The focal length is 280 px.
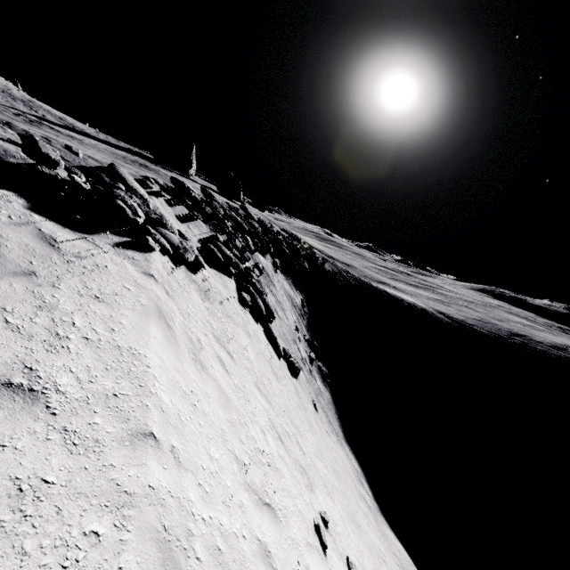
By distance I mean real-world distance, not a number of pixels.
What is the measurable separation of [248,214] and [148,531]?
25752 mm

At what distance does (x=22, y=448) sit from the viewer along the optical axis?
2631mm

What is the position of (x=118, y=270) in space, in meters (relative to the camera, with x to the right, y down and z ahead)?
(-3.55, -0.31, 6.05)

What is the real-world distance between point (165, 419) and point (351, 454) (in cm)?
1845

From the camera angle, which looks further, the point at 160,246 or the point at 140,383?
the point at 160,246

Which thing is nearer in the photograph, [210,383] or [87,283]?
[87,283]

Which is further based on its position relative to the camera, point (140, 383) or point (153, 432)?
point (140, 383)

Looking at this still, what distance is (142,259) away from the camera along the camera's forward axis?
724 cm

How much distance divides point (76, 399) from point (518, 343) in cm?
7759

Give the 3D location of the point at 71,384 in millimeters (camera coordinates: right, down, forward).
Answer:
(-2563, 1193, 3424)

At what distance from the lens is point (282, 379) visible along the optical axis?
1342 centimetres

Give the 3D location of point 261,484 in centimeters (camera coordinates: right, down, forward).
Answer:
(-48, 411, 586)

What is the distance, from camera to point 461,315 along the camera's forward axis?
67.9m

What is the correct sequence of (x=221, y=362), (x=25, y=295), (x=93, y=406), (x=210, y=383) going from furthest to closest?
(x=221, y=362), (x=210, y=383), (x=25, y=295), (x=93, y=406)

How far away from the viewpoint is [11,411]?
110 inches

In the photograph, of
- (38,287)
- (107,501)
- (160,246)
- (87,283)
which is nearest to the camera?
(107,501)

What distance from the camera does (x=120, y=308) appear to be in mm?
5137

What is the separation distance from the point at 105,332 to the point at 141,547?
2.86 metres

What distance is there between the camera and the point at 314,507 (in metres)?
8.36

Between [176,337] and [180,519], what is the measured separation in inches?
137

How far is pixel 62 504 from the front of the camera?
2.52m

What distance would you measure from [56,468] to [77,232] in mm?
5170

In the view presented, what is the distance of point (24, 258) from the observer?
4.47 meters
